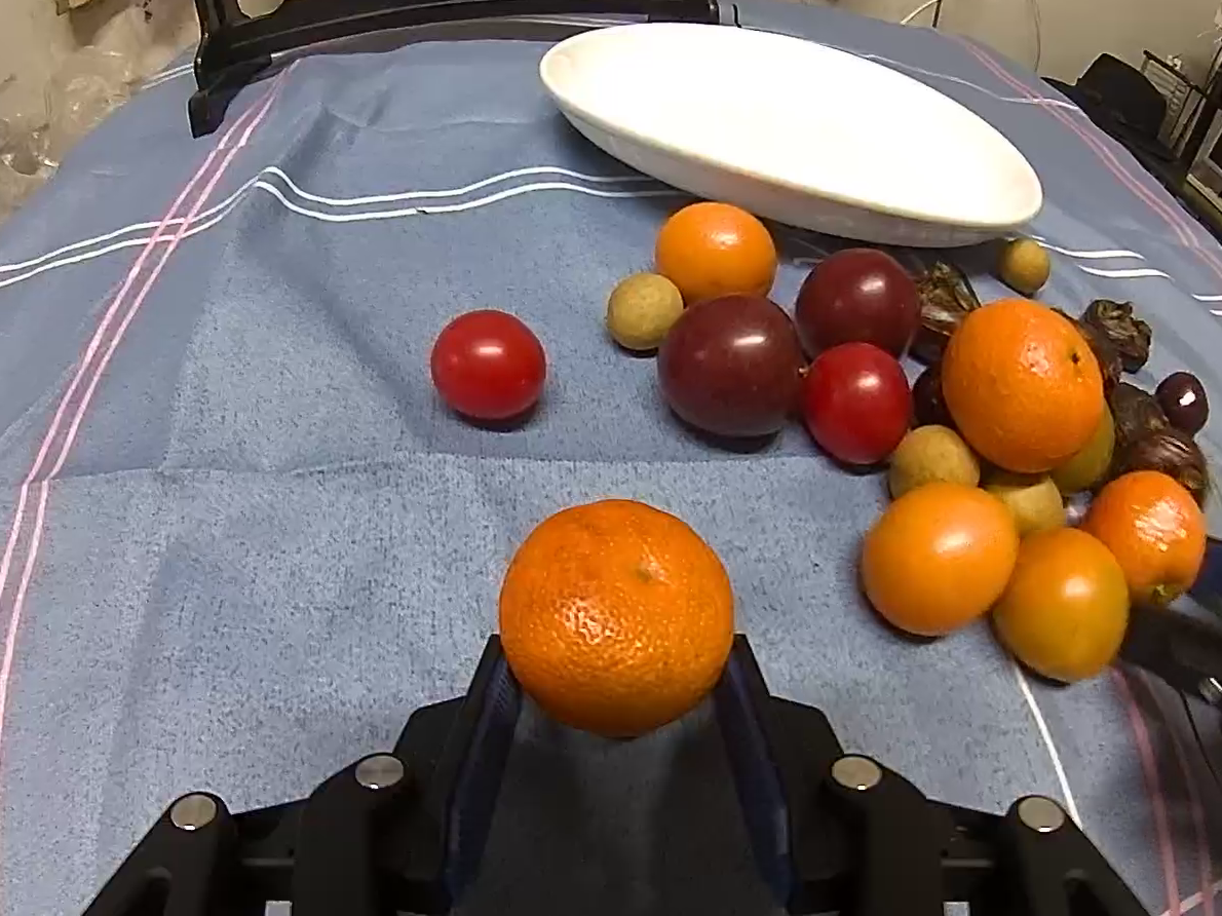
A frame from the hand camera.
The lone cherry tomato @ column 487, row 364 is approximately 30 mm in width.
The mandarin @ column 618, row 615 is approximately 40 mm in width.
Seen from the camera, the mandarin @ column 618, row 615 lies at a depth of 97 mm.
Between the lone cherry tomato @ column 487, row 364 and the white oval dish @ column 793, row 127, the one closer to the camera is the lone cherry tomato.
